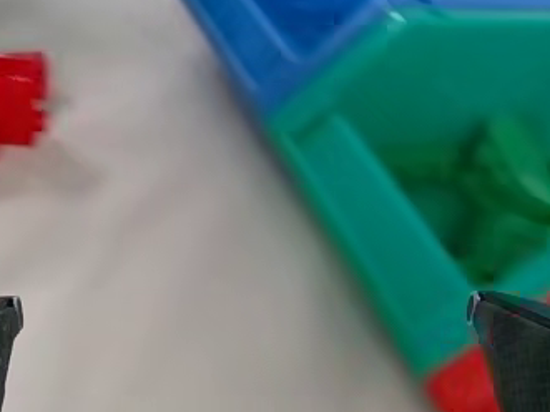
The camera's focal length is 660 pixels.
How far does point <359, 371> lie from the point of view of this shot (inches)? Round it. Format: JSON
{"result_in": 9}
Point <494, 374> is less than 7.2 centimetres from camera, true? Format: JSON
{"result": false}
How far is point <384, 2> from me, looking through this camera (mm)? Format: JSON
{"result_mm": 250}
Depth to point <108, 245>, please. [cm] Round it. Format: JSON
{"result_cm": 24}
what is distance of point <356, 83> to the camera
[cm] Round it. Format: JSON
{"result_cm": 25}
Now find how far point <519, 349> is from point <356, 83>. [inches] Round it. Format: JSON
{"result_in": 7}
